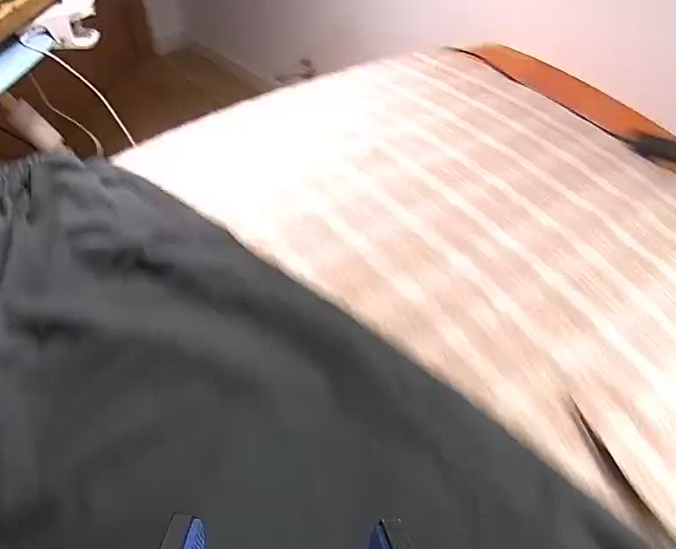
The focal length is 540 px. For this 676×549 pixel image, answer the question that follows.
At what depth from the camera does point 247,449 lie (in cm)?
22.4

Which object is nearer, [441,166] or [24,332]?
[24,332]

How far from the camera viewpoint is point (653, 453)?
0.731 feet

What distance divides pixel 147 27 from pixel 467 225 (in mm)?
1420

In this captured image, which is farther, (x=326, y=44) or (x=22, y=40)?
(x=326, y=44)

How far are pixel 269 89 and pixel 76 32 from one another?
2.064ft

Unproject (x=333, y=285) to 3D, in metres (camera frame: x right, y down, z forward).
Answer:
(-0.002, 0.006, 0.304)

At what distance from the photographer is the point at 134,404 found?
0.791 ft

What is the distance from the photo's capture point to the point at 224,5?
3.899 ft

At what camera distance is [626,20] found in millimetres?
437

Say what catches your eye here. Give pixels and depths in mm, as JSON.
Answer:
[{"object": "pants", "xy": [275, 413], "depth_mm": 236}]

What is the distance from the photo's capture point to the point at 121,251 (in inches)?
12.66

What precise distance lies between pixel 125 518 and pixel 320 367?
0.377 ft

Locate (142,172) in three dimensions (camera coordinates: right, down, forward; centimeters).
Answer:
(-15.4, -8.8, 40.9)

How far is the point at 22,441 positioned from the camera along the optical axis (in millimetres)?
228

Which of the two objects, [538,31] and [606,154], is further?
[538,31]

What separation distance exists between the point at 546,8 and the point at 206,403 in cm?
54.7

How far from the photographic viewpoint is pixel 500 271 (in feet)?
1.01
